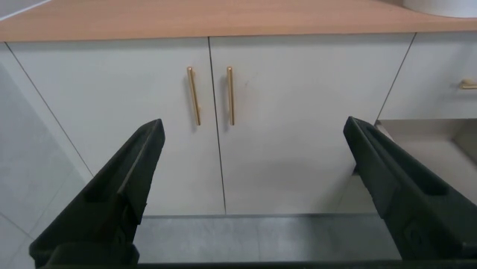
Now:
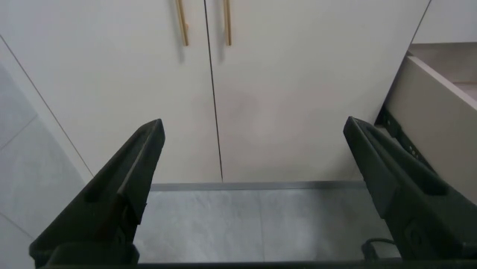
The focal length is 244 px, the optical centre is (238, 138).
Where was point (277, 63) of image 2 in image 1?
[271, 133]
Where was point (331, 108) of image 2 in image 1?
[316, 163]
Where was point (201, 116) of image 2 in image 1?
[209, 169]
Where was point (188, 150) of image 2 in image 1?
[197, 192]
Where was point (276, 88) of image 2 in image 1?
[270, 150]
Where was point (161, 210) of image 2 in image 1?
[172, 235]
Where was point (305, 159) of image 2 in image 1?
[296, 198]
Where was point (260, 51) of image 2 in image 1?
[257, 126]
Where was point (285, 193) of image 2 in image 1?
[280, 220]
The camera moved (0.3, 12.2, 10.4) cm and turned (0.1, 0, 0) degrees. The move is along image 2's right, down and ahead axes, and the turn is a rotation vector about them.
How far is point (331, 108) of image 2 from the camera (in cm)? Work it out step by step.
Same point in image 1: (316, 163)
Lens distortion: small
With the camera's turn undone = (316, 163) rotated by (-0.1, 0, 0) degrees = (316, 163)
Parallax in y = 163 − 108 = 55 px
Pixels from centre = 163 − 138 = 25 px
Depth = (focal length × move down − pixels from centre × move ahead) / parallax = (244 × 12.2 − 25 × 10.4) / 55 = (2976.8 − 260) / 55 = 2716.8 / 55 = 49.4 cm
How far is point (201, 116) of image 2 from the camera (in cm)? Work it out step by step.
Same point in image 1: (209, 169)
Lens distortion: small
With the camera's turn undone = (209, 169) rotated by (-0.1, 0, 0) degrees = (209, 169)
Parallax in y = 169 − 116 = 53 px
Pixels from centre = 169 − 138 = 31 px
Depth = (focal length × move down − pixels from centre × move ahead) / parallax = (244 × 12.2 − 31 × 10.4) / 53 = (2976.8 − 322.4) / 53 = 2654.4 / 53 = 50.1 cm
